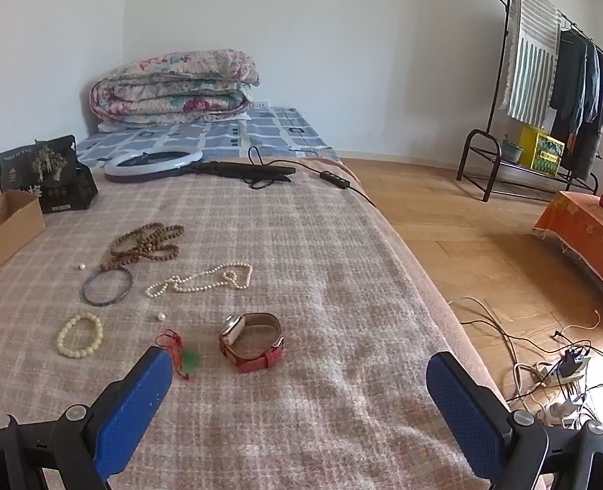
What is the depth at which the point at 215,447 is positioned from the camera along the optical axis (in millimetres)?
188

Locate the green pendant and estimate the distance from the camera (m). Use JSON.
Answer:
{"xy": [191, 359], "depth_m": 0.257}

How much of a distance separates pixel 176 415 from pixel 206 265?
0.654 ft

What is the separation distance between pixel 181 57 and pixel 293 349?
126.4cm

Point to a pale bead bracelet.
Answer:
[80,335]

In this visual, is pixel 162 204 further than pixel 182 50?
No

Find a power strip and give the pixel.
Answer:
[566,375]

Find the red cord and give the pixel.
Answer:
(172, 343)

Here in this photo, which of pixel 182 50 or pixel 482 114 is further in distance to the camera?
pixel 482 114

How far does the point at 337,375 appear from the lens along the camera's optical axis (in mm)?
255

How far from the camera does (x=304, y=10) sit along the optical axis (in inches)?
54.00

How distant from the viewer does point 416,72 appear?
1.658m

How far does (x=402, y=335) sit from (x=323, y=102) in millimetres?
1702

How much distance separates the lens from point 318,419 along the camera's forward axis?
21.8 cm

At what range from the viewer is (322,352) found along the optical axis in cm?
27.5

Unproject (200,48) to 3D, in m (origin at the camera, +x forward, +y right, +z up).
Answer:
(1.397, -0.554, 1.106)

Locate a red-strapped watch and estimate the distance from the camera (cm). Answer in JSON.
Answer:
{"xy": [252, 343], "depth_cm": 28.0}

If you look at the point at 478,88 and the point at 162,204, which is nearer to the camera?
the point at 162,204

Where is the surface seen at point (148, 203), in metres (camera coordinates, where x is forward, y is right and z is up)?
(0.506, -0.277, 0.077)

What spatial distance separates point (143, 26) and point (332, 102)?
1.228 metres

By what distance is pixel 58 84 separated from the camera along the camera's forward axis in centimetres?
77.8

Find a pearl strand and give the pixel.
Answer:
[200,281]

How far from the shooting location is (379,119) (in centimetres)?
182.0
